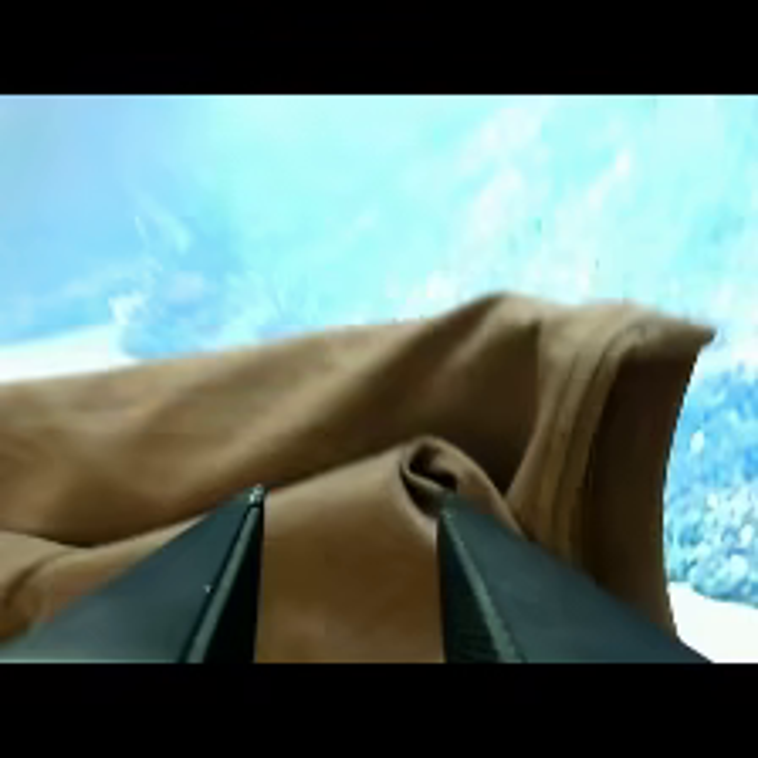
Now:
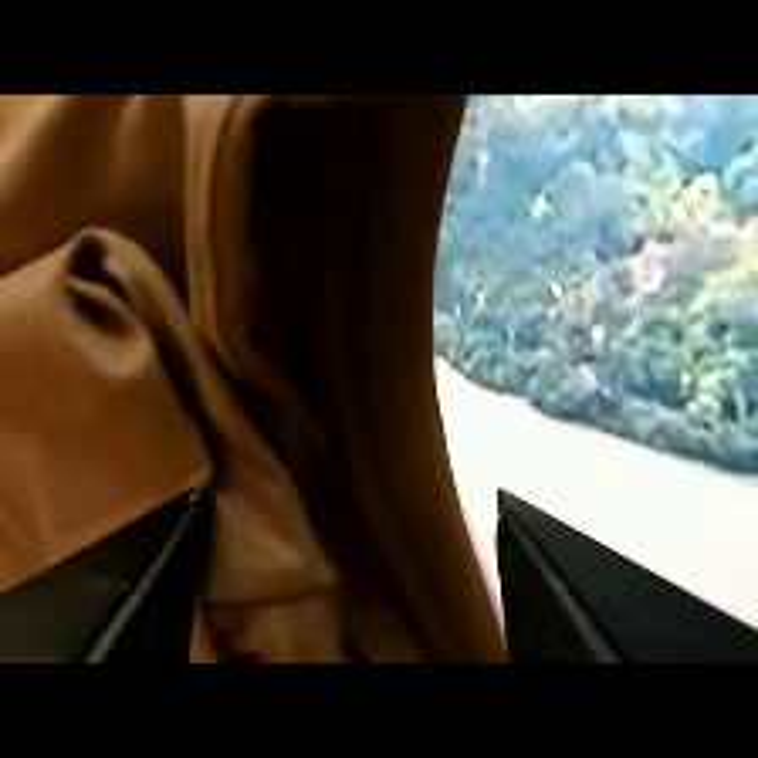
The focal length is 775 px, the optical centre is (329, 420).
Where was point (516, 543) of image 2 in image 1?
on the gripper
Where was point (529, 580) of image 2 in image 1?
on the gripper
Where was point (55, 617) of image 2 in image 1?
on the gripper
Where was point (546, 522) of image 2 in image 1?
on the gripper
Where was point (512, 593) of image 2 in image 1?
on the gripper
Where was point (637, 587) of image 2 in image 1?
on the gripper
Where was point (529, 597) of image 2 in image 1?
on the gripper
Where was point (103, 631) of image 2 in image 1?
on the gripper
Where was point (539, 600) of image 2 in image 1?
on the gripper
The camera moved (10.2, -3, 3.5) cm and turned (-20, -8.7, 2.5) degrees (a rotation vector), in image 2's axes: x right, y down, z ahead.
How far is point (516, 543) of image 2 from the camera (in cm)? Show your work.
Match in image 1: it moves with the camera, so can't triangulate
Estimated depth ≈ 14.7 cm
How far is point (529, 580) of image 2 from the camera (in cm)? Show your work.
Match in image 1: it moves with the camera, so can't triangulate
Estimated depth ≈ 14.2 cm
